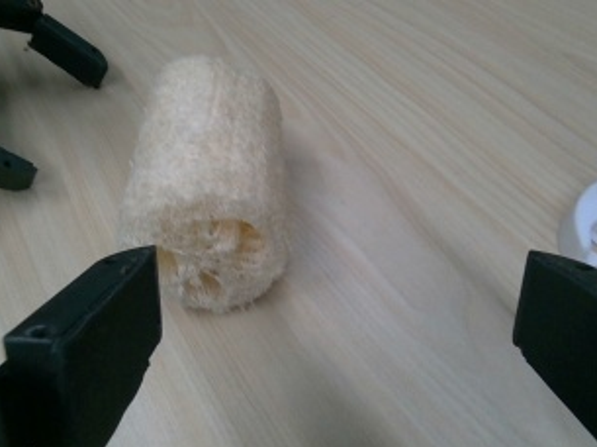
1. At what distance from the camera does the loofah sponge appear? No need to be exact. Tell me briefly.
Roughly 14 cm from the viewpoint.
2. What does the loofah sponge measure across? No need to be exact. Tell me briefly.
Looks like 5 cm.
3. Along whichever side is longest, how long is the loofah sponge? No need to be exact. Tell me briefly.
It measures roughly 10 cm.
